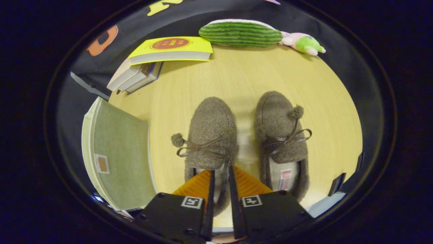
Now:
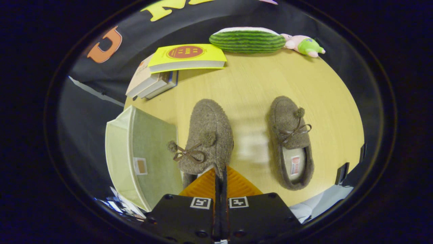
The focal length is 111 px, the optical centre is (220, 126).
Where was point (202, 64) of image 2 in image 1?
[185, 55]
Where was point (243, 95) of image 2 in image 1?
[225, 90]
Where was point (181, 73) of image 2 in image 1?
[164, 66]
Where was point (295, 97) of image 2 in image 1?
[290, 96]
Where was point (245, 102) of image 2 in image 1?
[227, 98]
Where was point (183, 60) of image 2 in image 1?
[165, 50]
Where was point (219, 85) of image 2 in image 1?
[200, 79]
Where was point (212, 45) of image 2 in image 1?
[201, 37]
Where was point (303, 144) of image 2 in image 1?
[299, 157]
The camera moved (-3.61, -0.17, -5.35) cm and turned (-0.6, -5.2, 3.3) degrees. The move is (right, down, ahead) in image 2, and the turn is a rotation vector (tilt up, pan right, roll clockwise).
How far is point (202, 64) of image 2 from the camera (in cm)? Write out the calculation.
Match in image 1: (185, 55)
Lens distortion: too large to triangulate
Estimated depth ≈ 31.6 cm
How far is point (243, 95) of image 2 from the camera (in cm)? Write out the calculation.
Match in image 1: (225, 90)
Lens distortion: too large to triangulate
Estimated depth ≈ 30.1 cm
